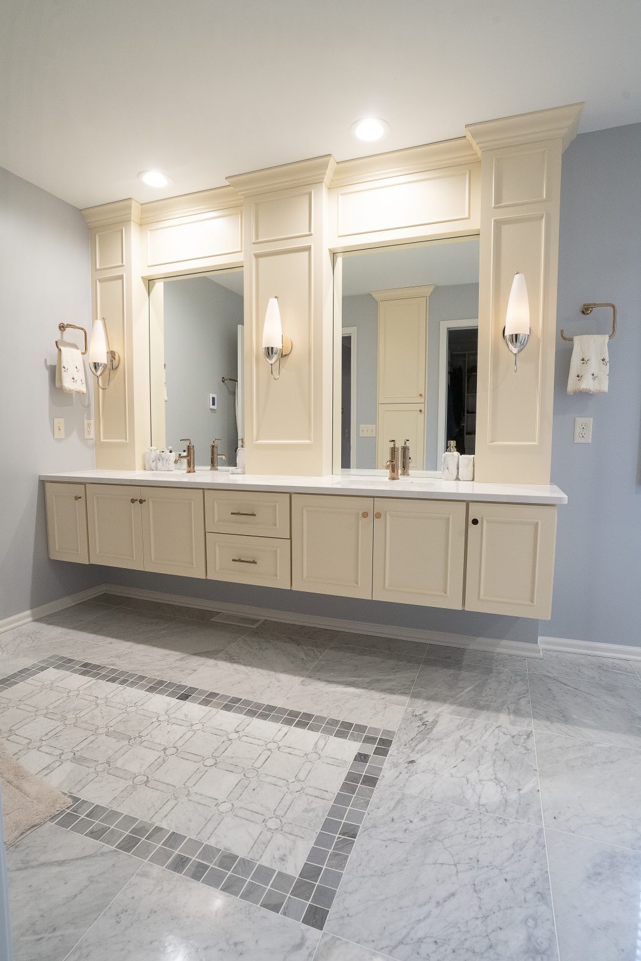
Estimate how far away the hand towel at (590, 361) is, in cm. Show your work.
Endpoints: (587, 334), (588, 393)
True size ≈ 26.0 cm
Size in the image = √((588 − 587)² + (393 − 334)²) = 59 px
Focal length ≈ 510 px
Distance from the camera = focal length × true size ÷ size in the image = 510 × 26.0 ÷ 59 = 224.7 cm
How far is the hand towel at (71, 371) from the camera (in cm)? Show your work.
Endpoints: (71, 343), (71, 393)
True size ≈ 29.3 cm
Size in the image = 393 − 343 = 50 px
Distance from the camera = focal length × true size ÷ size in the image = 510 × 29.3 ÷ 50 = 298.9 cm
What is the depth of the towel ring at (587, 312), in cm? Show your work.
Endpoints: (560, 332), (616, 328)
True size ≈ 25.6 cm
Size in the image = √((616 − 560)² + (332 − 328)²) = 56 px
Distance from the camera = focal length × true size ÷ size in the image = 510 × 25.6 ÷ 56 = 233.1 cm
